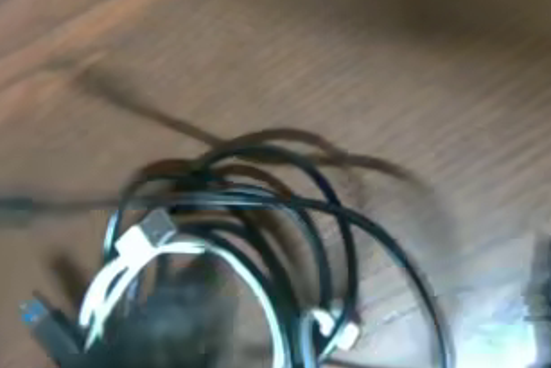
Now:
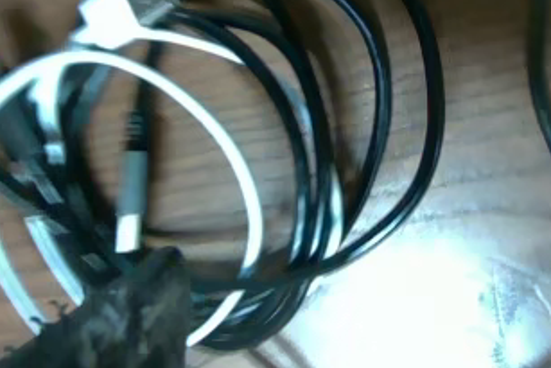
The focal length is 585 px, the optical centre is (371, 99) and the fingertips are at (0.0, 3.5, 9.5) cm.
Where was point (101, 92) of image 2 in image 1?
[135, 294]
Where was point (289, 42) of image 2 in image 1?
[254, 228]
